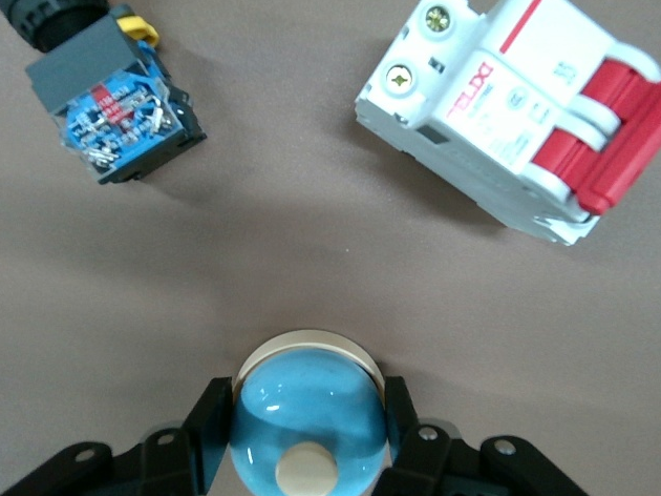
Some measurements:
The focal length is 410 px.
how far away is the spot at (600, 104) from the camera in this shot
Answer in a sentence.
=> The distance from the camera to the spot at (600, 104) is 0.086 m.
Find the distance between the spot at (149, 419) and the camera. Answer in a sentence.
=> From the lens, the spot at (149, 419) is about 0.169 m away.
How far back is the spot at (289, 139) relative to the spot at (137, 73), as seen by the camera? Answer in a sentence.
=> In this image, the spot at (289, 139) is behind the spot at (137, 73) by roughly 0.030 m.
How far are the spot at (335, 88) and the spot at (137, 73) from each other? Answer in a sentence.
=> The actual distance between the spot at (335, 88) and the spot at (137, 73) is close to 0.065 m.
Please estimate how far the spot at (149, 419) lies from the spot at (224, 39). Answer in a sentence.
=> The spot at (149, 419) and the spot at (224, 39) sit about 0.153 m from each other.
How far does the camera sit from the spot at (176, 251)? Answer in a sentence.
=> The spot at (176, 251) lies at roughly 0.157 m from the camera.
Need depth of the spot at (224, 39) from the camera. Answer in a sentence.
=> Measured from the camera, the spot at (224, 39) is 0.145 m away.
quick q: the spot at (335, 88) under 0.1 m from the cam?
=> no
